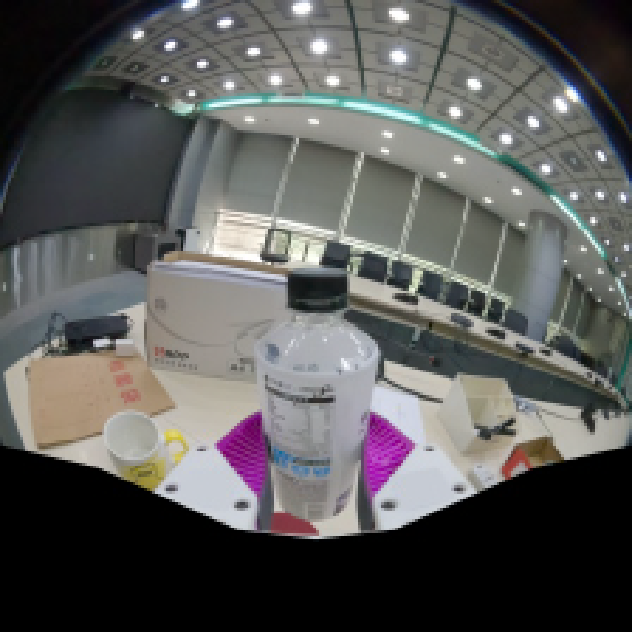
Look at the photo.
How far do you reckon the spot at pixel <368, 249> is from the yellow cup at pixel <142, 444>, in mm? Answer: 5228mm
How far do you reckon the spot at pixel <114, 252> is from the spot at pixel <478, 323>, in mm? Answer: 4920mm
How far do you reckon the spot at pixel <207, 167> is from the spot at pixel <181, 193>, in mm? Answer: 685mm
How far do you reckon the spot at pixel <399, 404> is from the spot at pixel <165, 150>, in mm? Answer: 4592mm
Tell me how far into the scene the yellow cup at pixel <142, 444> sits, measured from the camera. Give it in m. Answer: Around 0.236m.
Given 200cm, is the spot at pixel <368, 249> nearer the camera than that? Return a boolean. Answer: False
